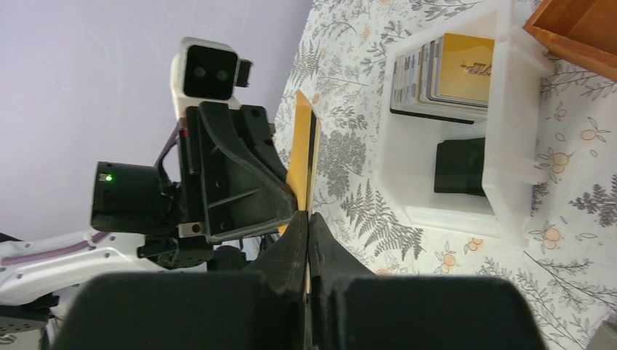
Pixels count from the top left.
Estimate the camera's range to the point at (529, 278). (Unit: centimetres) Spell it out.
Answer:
Twenty-five centimetres.
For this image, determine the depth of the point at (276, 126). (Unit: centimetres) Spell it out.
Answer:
Seventy-one centimetres.
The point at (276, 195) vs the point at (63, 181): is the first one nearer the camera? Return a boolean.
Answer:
True
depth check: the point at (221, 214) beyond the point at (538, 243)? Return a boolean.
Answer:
False
